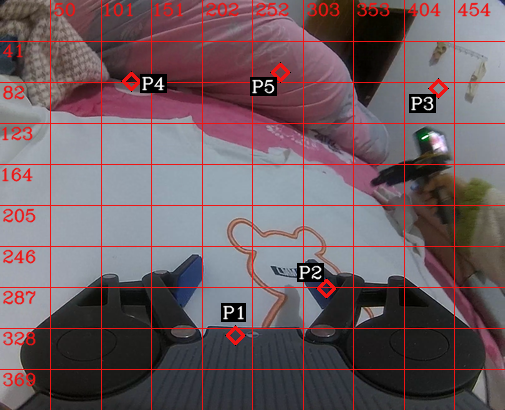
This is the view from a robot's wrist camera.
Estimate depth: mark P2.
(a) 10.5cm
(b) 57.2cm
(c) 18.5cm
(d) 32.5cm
(a)
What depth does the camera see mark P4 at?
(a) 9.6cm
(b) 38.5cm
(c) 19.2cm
(b)
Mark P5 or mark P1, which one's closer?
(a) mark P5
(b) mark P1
(b)
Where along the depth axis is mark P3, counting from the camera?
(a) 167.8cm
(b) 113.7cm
(b)
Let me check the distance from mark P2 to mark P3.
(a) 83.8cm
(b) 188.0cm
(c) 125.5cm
(b)
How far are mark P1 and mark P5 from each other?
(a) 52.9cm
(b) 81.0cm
(a)
